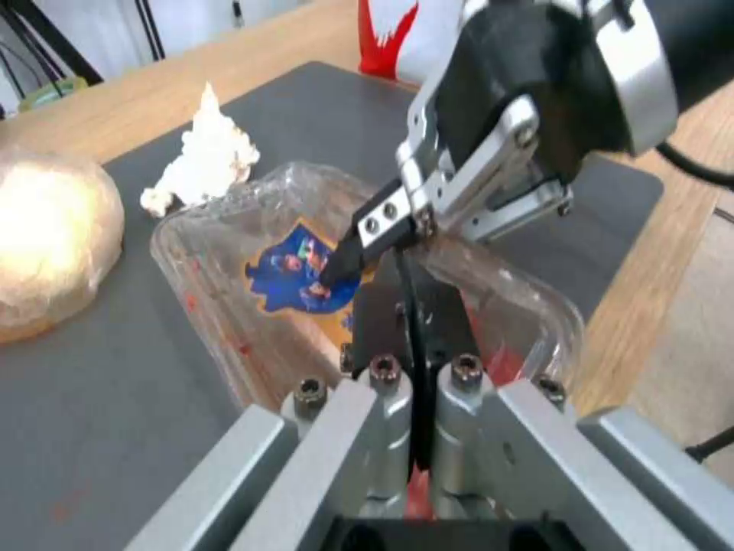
estimated 3D distance, the point at (637,267) to the tray at (290,283): 19 cm.
closer: the point at (355,101) or the tray at (290,283): The tray at (290,283).
the point at (687,132) → the point at (182,456) length: 38 cm.
spatial distance the point at (409,159) to the point at (138,287): 19 cm.
more remote of the point at (182,456) and the point at (687,132): The point at (687,132).
